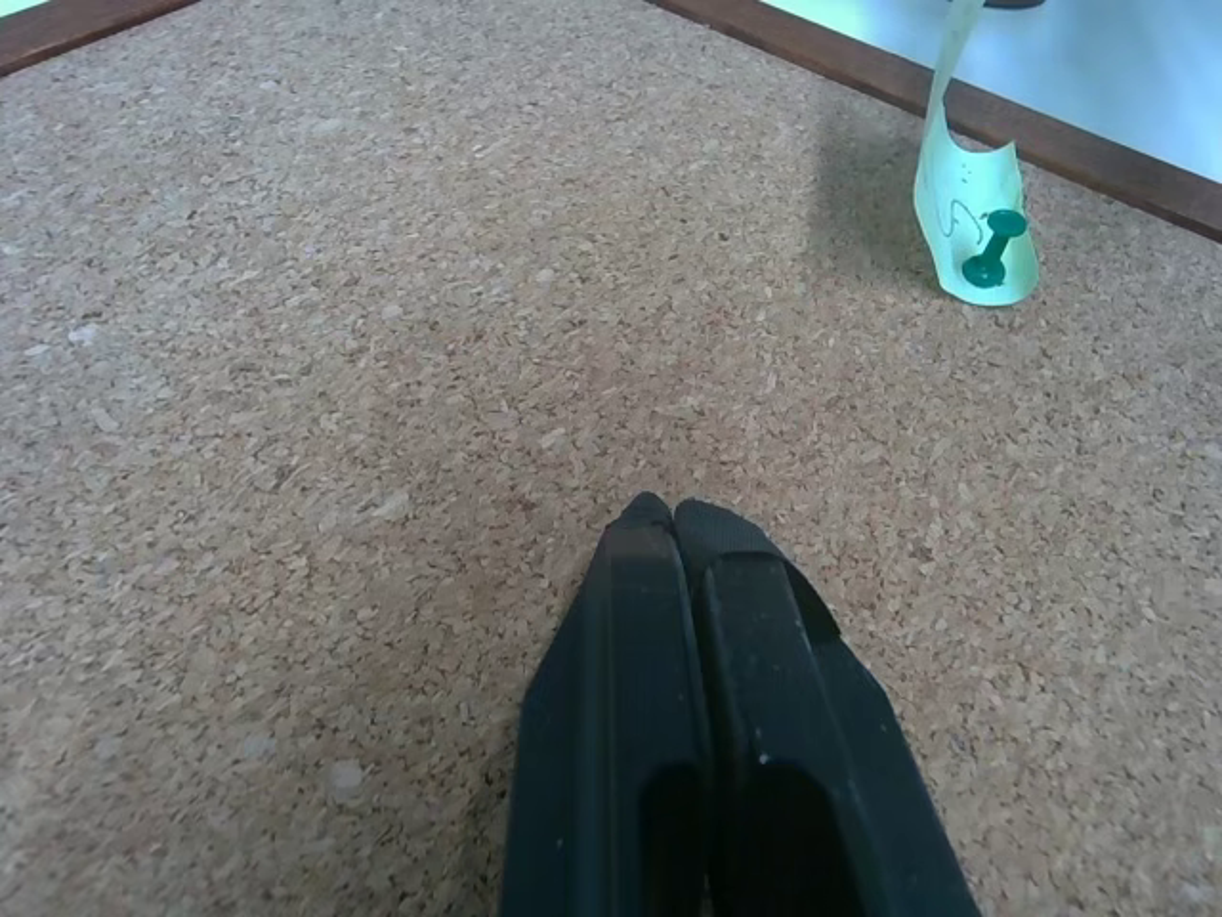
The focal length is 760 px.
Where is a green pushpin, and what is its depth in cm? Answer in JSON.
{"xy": [982, 268], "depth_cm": 14.1}
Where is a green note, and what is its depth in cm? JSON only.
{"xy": [965, 191], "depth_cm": 14.9}
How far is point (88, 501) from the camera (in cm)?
10.2
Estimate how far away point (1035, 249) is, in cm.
15.0
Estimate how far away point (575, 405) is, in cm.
11.8
